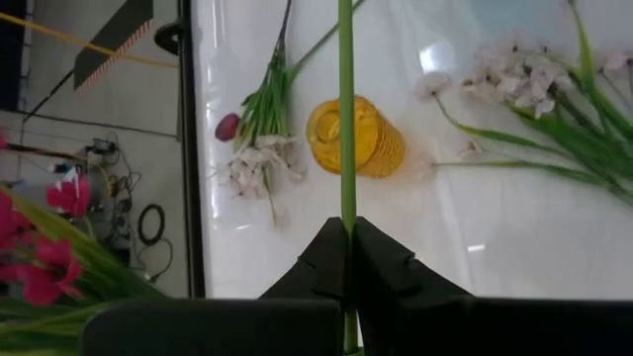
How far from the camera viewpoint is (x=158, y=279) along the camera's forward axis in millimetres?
2093

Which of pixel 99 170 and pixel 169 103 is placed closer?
pixel 169 103

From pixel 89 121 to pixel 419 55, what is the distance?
3.536 metres

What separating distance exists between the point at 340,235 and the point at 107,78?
11.681ft

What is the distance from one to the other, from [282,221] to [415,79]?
0.753ft

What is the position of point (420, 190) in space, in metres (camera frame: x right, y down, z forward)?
(0.101, 0.009, 0.316)

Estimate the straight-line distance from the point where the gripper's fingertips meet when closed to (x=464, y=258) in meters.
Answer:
0.220

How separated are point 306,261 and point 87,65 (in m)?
4.087

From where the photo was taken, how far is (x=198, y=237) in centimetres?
49.2

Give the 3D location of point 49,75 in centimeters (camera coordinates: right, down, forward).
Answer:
(-324.4, -127.3, 381.9)

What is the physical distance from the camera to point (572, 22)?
261 mm

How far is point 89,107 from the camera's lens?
304.2 cm

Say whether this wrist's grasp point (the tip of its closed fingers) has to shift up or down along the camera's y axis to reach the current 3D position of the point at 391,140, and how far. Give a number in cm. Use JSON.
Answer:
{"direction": "up", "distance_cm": 5.6}

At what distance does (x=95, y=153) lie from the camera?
111.86 inches

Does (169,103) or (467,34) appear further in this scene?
(169,103)

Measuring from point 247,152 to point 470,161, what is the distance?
24.0 cm

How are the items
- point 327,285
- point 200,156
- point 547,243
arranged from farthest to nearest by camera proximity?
point 200,156 > point 547,243 > point 327,285

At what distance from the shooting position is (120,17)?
290.4 centimetres

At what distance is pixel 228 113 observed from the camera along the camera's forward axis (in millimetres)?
499

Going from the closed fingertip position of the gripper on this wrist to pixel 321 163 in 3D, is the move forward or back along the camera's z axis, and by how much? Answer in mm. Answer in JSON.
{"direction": "forward", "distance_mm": 184}

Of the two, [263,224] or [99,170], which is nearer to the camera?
[263,224]

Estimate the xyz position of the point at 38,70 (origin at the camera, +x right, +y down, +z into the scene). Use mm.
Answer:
(-3661, -1440, 4130)

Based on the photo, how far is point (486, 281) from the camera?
27.4 cm

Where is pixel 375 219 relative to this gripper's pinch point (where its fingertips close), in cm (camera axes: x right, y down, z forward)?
(5.0, 2.1, 23.1)

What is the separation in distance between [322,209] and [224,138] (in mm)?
188

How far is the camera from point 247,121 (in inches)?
17.31

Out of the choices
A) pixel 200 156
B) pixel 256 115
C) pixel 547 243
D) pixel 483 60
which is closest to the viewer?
pixel 547 243
